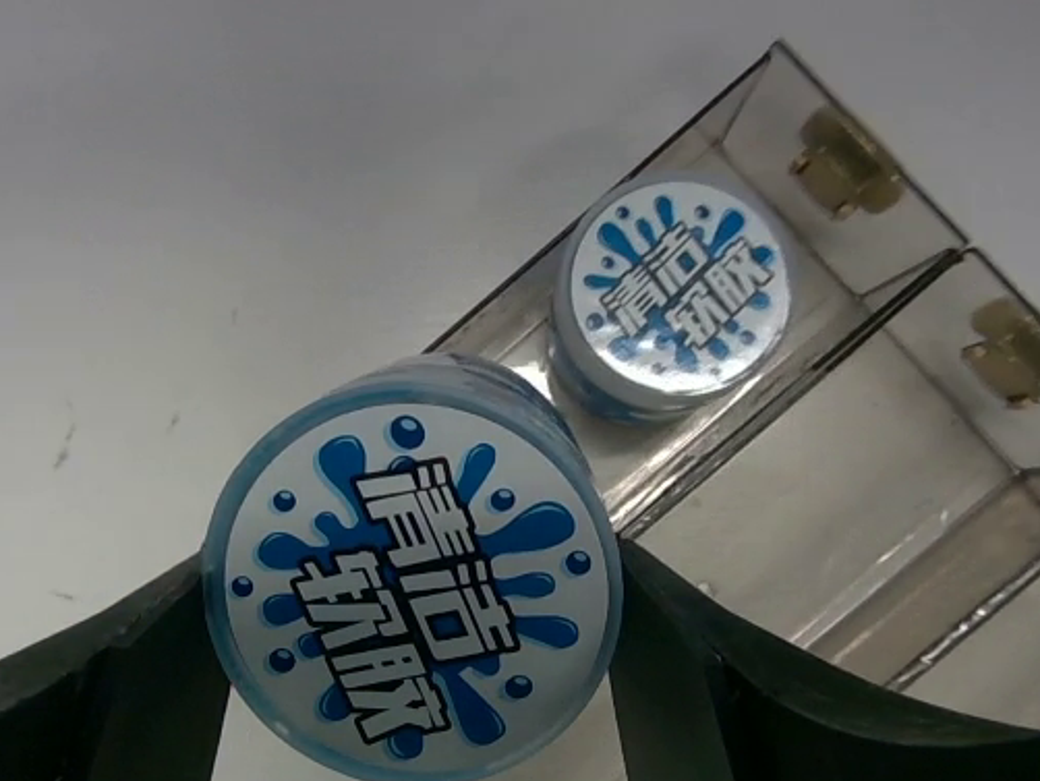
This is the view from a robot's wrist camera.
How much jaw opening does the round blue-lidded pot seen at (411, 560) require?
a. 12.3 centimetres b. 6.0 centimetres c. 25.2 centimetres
b.
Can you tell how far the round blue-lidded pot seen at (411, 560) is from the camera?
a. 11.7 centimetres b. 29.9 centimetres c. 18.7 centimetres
a.
